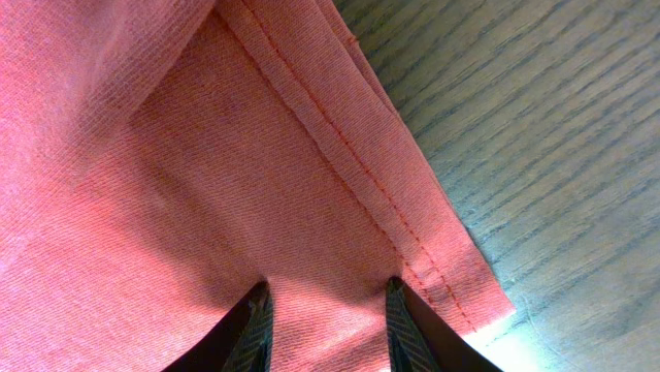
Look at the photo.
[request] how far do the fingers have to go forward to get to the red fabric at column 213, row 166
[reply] 0.005 meters
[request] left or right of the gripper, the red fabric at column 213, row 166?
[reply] Left
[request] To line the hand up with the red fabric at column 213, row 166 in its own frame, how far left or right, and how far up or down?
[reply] 0.028 meters left and 0.041 meters up
